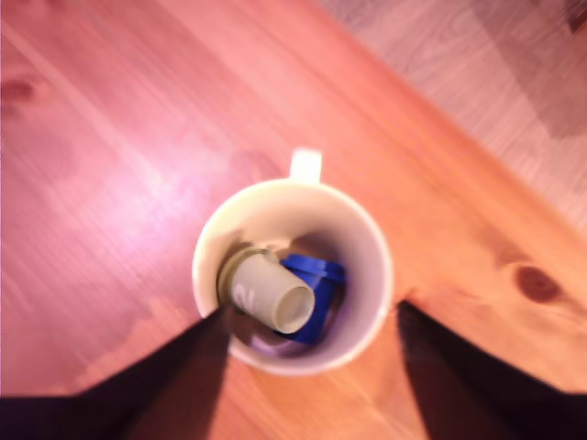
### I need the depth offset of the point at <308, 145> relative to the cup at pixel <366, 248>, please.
88 millimeters

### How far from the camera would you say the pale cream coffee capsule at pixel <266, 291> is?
173 millimeters

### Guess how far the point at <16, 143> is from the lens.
254 millimeters

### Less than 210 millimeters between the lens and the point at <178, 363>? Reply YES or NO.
YES

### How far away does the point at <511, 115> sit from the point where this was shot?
1161 millimeters

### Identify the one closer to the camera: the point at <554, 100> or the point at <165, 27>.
the point at <165, 27>

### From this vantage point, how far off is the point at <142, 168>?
257 millimeters

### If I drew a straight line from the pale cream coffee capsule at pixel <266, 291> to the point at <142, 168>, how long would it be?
133 millimeters

